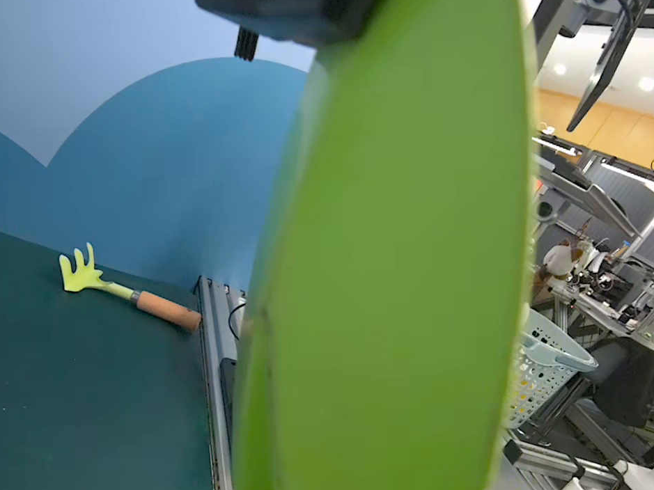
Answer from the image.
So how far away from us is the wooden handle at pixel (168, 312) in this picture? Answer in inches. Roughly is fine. 22 inches or so.
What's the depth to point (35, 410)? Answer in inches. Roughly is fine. The camera is 14 inches from point (35, 410).
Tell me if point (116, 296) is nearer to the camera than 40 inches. yes
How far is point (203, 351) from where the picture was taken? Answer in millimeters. Its depth is about 544 millimeters.
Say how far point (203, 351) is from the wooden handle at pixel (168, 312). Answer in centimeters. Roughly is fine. Best guess: 6 centimeters.
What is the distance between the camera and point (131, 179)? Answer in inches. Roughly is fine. Somewhere near 23 inches.
